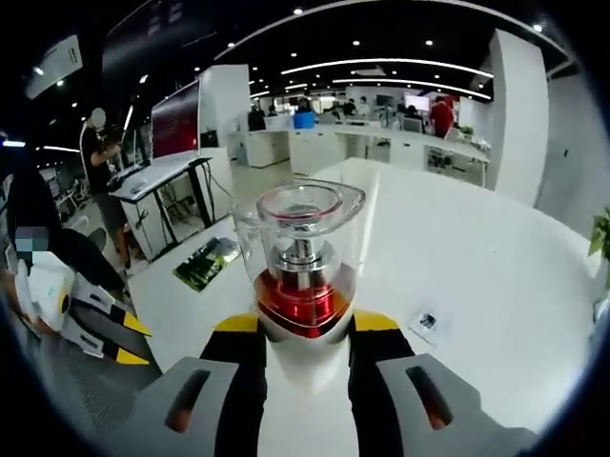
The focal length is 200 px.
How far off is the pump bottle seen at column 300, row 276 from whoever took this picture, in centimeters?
7.4
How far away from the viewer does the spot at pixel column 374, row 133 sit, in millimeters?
2283
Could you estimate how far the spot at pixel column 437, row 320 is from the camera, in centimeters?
23.9
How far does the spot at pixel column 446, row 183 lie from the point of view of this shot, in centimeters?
72.6
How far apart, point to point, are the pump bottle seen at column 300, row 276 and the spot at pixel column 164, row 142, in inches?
30.3
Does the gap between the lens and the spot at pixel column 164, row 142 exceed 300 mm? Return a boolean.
true
